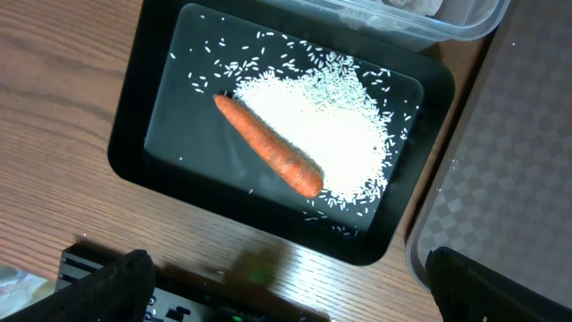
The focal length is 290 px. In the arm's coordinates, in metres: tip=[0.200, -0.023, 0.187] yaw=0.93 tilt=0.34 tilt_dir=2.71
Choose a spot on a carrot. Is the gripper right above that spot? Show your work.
Carrot: at (287, 162)
Where the gripper would land: (300, 175)
Offset right in the picture ≈ -0.012 m
Offset up in the picture ≈ 0.011 m
Picture right, in the arm's axes = (cos(yaw), sin(yaw)) = (cos(0.93), sin(0.93)) = (0.598, 0.802)
Picture up, in the arm's axes = (-sin(yaw), cos(yaw)) = (-0.802, 0.598)
Move = offset right * picture right + offset up * picture up = -0.012 * (0.598, 0.802) + 0.011 * (-0.802, 0.598) = (-0.016, -0.003) m
New position = tip + move = (0.200, -0.023) + (-0.016, -0.003) = (0.184, -0.026) m
Length of the move = sqrt((-0.016)^2 + (-0.003)^2) = 0.016 m
Lined up (within 0.02 m)? 0.016 < 0.02, so yes
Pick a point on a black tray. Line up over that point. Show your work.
Black tray: at (173, 157)
Where the gripper would land: (300, 175)
Offset right in the picture ≈ -0.133 m
Offset up in the picture ≈ 0.011 m
Picture right, in the arm's axes = (cos(yaw), sin(yaw)) = (cos(0.93), sin(0.93)) = (0.598, 0.802)
Picture up, in the arm's axes = (-sin(yaw), cos(yaw)) = (-0.802, 0.598)
Move = offset right * picture right + offset up * picture up = -0.133 * (0.598, 0.802) + 0.011 * (-0.802, 0.598) = (-0.088, -0.100) m
New position = tip + move = (0.200, -0.023) + (-0.088, -0.100) = (0.112, -0.123) m
Length of the move = sqrt((-0.088)^2 + (-0.100)^2) = 0.133 m
Lined up to begin with (within 0.02 m)? 0.133 >= 0.02, so no
